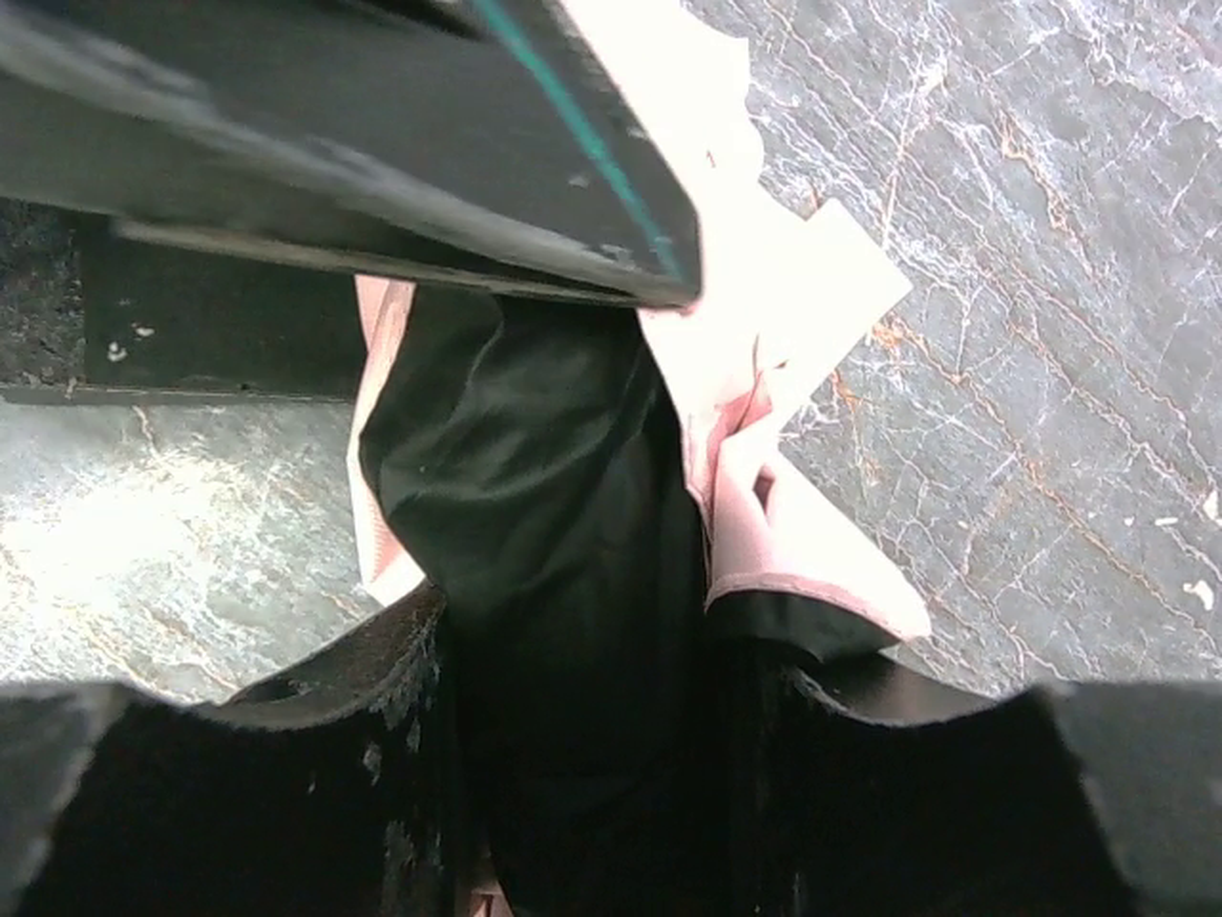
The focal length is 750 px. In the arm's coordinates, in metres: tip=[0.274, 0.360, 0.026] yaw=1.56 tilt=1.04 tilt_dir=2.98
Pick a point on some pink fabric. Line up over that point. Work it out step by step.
Pink fabric: pixel (728, 367)
Going straight down, the gripper lands at: (597, 549)
Offset right in the image ≈ 0.005 m
Offset up in the image ≈ 0.023 m
Image right, in the arm's axes = (cos(yaw), sin(yaw)) = (cos(1.56), sin(1.56)) = (0.011, 1.000)
Image up, in the arm's axes = (-sin(yaw), cos(yaw)) = (-1.000, 0.011)
Move = offset right × image right + offset up × image up = 0.005 × (0.011, 1.000) + 0.023 × (-1.000, 0.011) = (-0.023, 0.005) m
Goal = tip + move = (0.274, 0.360) + (-0.023, 0.005) = (0.251, 0.365) m
Distance to move = √((-0.023)² + 0.005²) = 0.024 m
Lined up before moving (within 0.02 m)? 0.024 ≥ 0.02, so no
